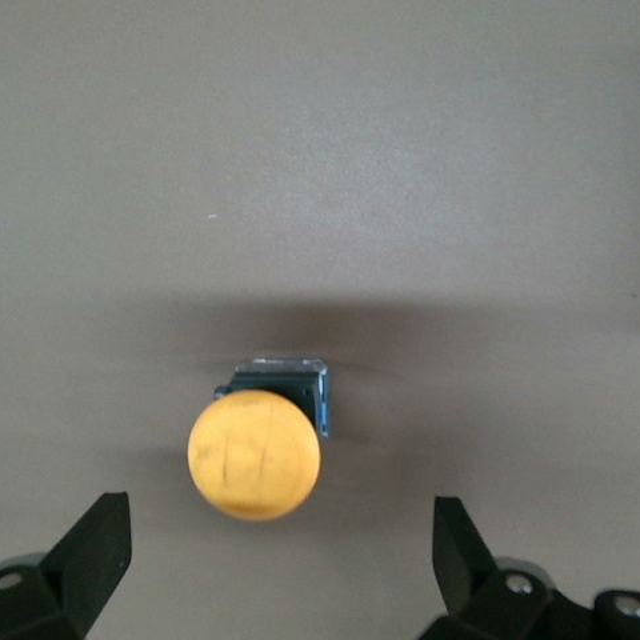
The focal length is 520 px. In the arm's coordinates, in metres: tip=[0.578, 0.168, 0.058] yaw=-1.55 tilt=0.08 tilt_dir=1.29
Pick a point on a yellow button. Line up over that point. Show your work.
Yellow button: pixel (254, 450)
Going straight down, the gripper lands at: (286, 509)
Offset right in the image ≈ -0.006 m
Offset up in the image ≈ 0.025 m
Image right, in the arm's axes = (cos(yaw), sin(yaw)) = (cos(-1.55), sin(-1.55)) = (0.021, -1.000)
Image up, in the arm's axes = (-sin(yaw), cos(yaw)) = (1.000, 0.021)
Move = offset right * image right + offset up * image up = -0.006 * (0.021, -1.000) + 0.025 * (1.000, 0.021) = (0.025, 0.007) m
Goal = tip + move = (0.578, 0.168) + (0.025, 0.007) = (0.603, 0.175) m
Distance to move = sqrt(0.025^2 + 0.007^2) = 0.026 m
Lined up already (within 0.02 m)? 0.026 >= 0.02, so no
